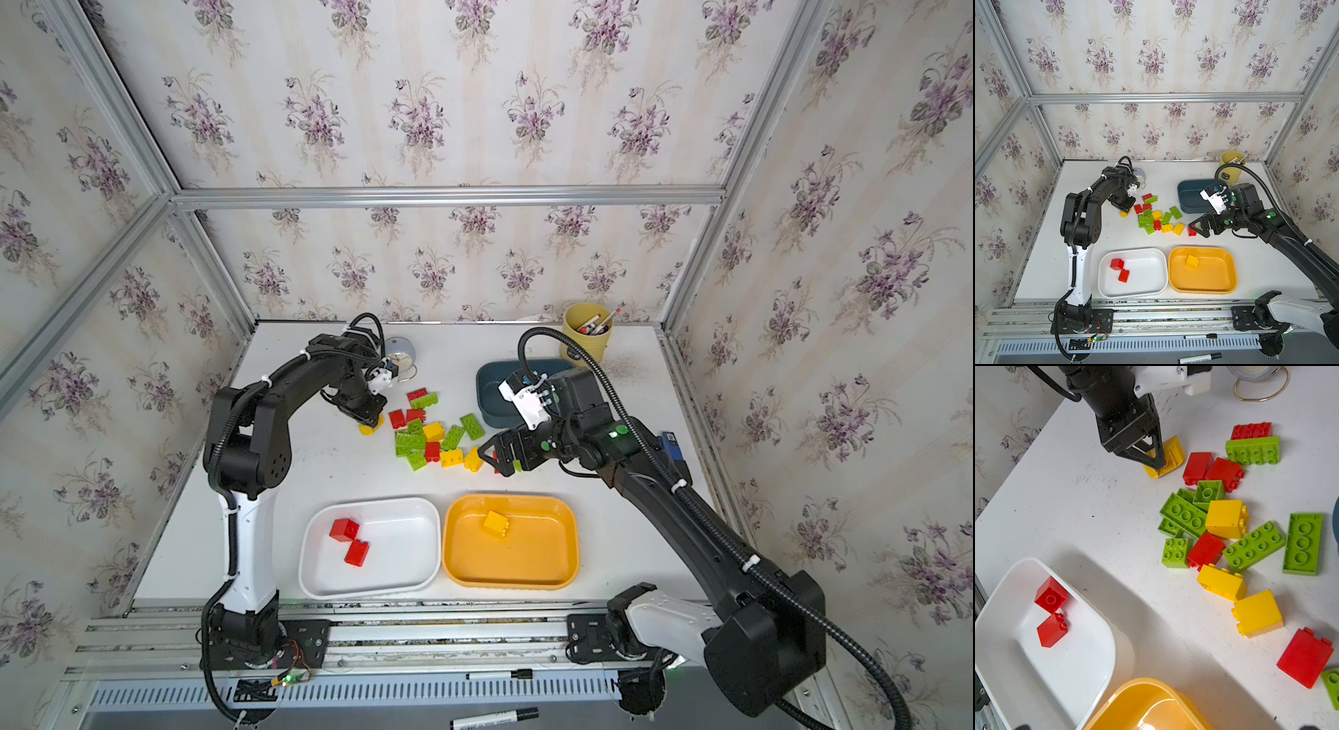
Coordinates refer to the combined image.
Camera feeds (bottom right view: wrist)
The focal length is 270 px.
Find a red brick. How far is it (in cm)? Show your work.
Pixel: (1305, 657)
Edges: (1293, 678), (1317, 638)
Size in pixels = √((1317 - 1293)² + (678 - 638)²) = 47 px
True size ≈ 3.9 cm
Distance from the camera = focal length · true size / size in pixels = 270 · 3.9 / 47 = 22.4 cm
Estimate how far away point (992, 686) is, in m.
0.352
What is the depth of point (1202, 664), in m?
0.304
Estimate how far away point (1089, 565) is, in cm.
42.3
